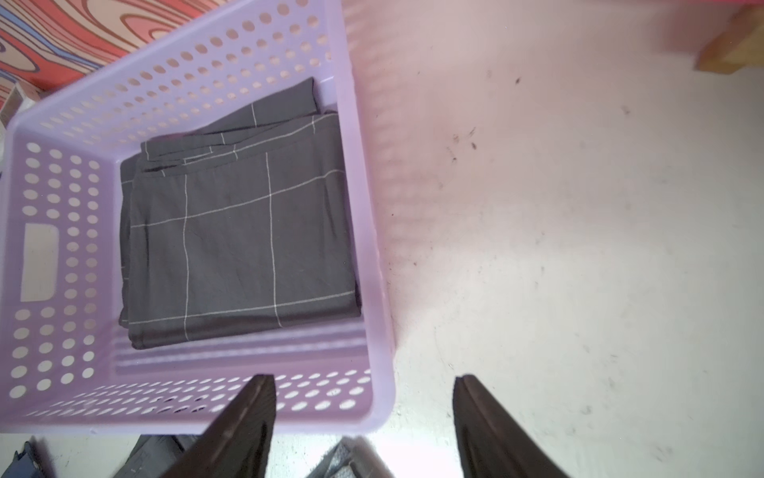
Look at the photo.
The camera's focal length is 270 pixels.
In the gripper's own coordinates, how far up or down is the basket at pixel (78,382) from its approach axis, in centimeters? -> down: 14.5 centimeters
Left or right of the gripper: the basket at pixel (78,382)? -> left
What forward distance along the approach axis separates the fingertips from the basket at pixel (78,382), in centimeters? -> 10.9 centimeters
